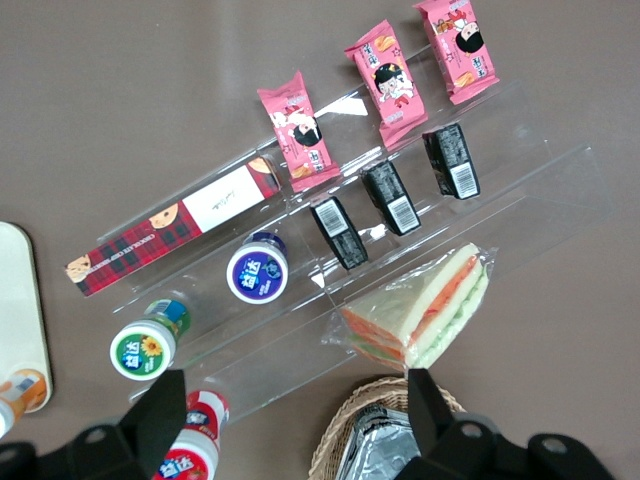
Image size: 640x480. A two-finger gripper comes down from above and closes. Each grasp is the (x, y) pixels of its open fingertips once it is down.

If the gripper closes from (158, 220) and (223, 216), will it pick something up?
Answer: No

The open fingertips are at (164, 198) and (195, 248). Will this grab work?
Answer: Yes

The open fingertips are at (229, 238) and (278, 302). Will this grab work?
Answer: Yes

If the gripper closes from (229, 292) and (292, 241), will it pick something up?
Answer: Yes

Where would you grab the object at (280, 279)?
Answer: [[223, 251], [296, 281]]

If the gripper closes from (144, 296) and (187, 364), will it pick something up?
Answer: Yes

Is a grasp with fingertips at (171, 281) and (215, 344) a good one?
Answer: No

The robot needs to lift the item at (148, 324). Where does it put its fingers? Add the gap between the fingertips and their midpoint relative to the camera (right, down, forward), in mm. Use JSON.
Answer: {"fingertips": [[120, 315], [182, 363]], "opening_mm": 78, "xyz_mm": [-173, 100, 385]}

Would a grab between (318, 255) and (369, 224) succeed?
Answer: Yes

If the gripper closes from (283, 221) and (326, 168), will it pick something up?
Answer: No

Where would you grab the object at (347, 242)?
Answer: [[315, 240], [358, 215]]

